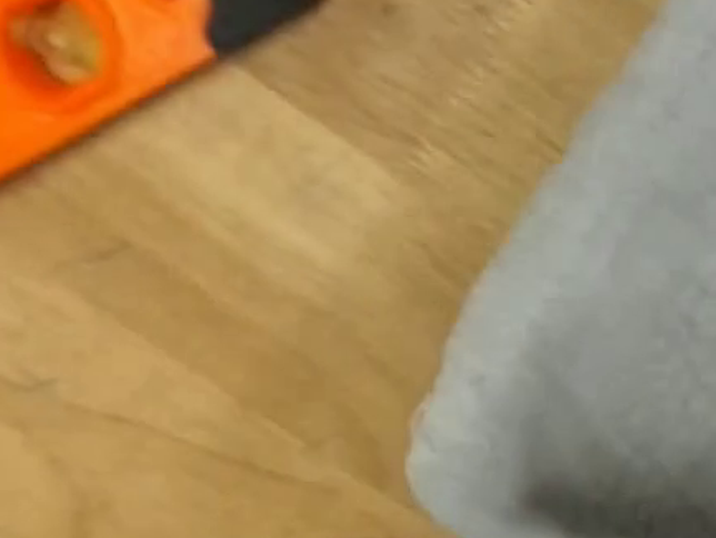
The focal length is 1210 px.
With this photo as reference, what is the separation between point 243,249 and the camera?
0.330 meters

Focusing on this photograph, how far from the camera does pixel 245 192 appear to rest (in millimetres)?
326

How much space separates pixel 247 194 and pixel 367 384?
5.8 cm

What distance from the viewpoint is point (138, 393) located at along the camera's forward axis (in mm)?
347

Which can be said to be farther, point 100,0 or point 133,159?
point 133,159

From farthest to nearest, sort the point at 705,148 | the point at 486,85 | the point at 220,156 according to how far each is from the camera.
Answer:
the point at 220,156 > the point at 486,85 > the point at 705,148

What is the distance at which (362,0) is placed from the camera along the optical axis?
0.305 meters

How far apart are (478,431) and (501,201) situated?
15.7 cm

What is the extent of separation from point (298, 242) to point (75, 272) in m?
0.060

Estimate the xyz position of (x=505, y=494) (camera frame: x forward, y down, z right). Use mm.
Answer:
(159, 30, 19)

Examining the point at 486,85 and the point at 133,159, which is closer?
the point at 486,85

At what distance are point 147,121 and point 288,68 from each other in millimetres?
39

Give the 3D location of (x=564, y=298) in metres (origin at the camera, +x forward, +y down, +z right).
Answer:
(0.152, 0.004, 0.026)

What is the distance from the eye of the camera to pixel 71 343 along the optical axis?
0.348 m

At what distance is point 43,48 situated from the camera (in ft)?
1.046

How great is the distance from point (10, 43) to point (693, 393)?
0.220 m

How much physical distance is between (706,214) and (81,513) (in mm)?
258

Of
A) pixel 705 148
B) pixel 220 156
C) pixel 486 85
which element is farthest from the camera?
pixel 220 156

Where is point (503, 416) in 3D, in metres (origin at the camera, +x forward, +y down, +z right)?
(0.157, 0.019, 0.019)

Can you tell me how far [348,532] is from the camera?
1.127ft

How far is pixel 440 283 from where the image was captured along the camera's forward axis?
31.9 cm

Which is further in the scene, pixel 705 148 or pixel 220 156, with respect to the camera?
pixel 220 156

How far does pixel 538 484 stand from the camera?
0.513 feet
